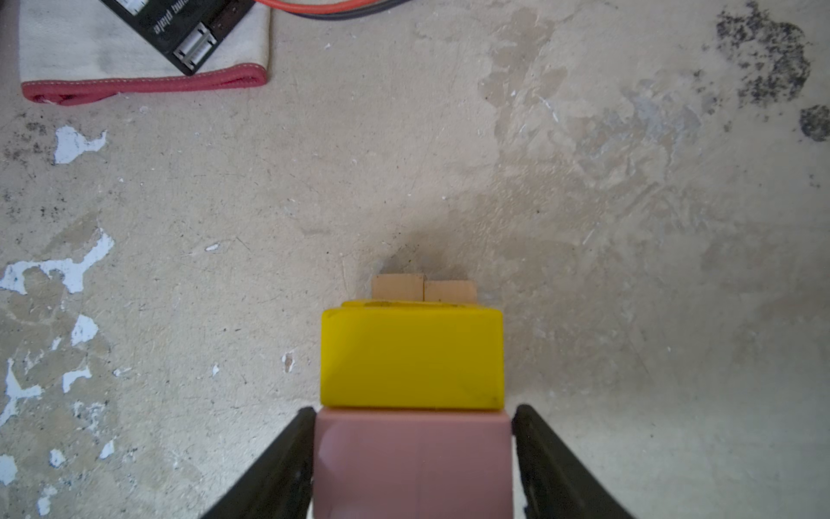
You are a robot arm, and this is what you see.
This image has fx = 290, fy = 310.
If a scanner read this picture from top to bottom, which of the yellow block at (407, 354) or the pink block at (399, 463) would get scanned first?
The yellow block
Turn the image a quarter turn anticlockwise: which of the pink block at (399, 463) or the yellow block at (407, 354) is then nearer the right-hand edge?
The pink block
